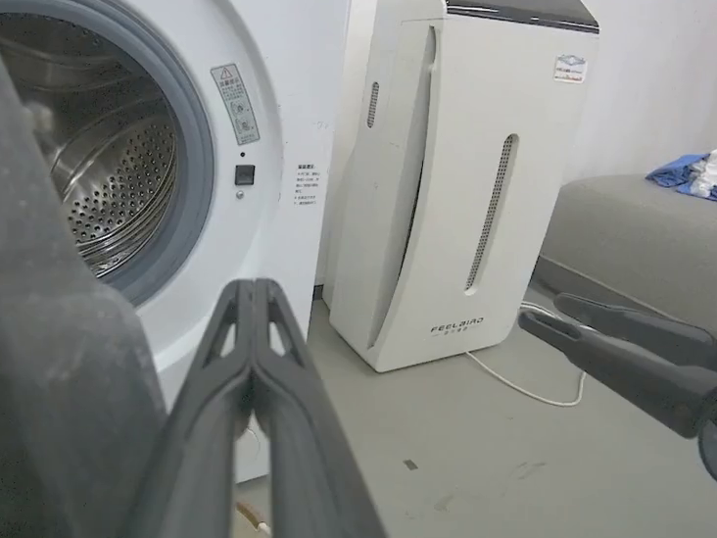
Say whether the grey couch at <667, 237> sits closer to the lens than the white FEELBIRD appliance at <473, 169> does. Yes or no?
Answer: no
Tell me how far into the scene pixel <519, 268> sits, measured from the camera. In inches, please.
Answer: Depth: 42.5 in.
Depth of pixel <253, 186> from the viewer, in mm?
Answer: Estimated at 513 mm.
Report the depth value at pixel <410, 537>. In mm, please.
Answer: 694 mm, roughly.
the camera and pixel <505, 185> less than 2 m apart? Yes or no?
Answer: yes
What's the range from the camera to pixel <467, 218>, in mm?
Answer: That's 925 mm.
